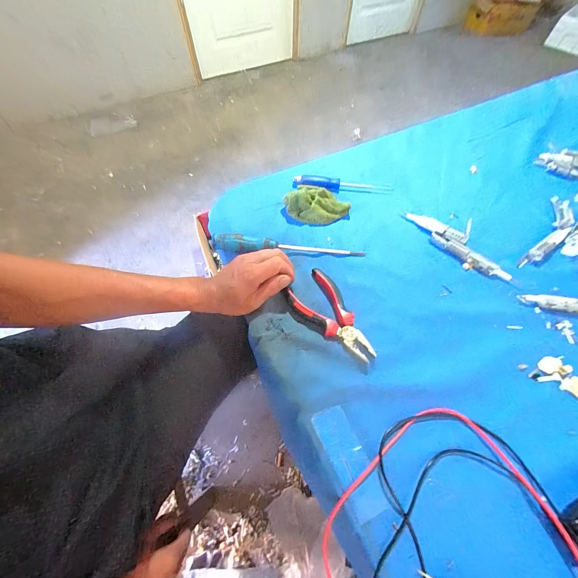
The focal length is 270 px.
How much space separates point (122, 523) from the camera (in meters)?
0.34

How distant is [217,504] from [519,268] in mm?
956

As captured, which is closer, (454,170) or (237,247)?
(237,247)

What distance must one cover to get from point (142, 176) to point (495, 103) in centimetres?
149.0

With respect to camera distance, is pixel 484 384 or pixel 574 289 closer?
pixel 484 384

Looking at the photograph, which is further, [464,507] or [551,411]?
[551,411]

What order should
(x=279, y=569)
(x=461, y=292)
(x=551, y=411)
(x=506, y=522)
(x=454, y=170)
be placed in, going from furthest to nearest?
(x=279, y=569)
(x=454, y=170)
(x=461, y=292)
(x=551, y=411)
(x=506, y=522)

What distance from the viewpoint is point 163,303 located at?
14.42 inches

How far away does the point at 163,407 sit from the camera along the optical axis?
16.14 inches

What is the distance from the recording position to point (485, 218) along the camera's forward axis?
1.629 ft

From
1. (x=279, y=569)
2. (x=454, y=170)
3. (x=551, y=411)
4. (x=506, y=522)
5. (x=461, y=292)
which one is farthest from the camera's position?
(x=279, y=569)

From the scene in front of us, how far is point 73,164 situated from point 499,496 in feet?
6.54

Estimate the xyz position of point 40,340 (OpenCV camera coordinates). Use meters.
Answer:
(-0.368, 0.077, 0.395)

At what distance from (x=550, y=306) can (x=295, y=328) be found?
0.38 m

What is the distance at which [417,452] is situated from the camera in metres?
0.32

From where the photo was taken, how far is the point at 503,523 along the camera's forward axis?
11.19 inches

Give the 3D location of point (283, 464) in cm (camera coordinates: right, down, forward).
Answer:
(-1.7, 54.9, 83.7)

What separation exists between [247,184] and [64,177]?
1464 mm

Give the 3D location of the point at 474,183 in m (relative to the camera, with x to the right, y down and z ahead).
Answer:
(0.373, -0.212, 0.537)

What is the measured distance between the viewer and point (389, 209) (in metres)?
0.51

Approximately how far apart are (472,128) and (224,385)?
0.77m

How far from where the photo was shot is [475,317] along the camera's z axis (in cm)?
40.0

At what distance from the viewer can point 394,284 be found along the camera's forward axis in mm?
426
